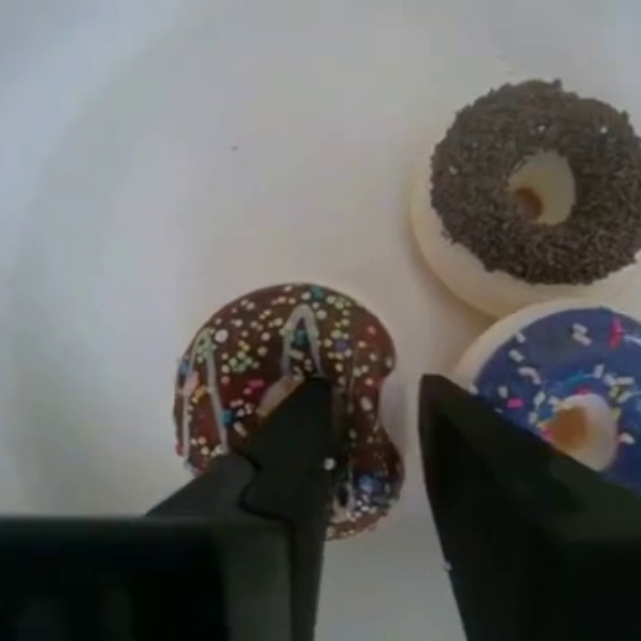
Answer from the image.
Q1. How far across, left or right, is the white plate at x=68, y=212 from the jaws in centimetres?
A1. Left by 6.2cm.

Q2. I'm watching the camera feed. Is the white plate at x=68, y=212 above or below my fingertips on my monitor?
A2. Above.

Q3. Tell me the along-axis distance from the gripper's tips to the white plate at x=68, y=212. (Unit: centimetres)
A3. 2.4cm.

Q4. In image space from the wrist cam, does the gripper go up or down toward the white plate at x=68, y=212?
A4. Up.

